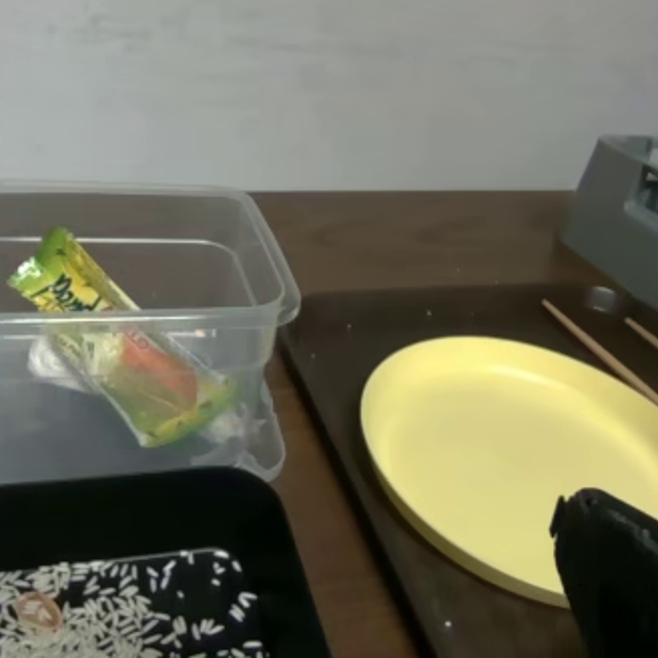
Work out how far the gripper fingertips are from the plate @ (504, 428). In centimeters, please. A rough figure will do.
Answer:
31 centimeters.
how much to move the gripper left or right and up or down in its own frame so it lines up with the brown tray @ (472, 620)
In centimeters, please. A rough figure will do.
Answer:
9 centimeters to the right / 16 centimeters down.
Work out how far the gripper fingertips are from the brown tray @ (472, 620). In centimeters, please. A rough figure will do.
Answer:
21 centimeters.
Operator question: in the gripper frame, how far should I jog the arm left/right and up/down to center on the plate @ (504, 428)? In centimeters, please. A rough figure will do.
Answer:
14 centimeters to the right / 16 centimeters down.
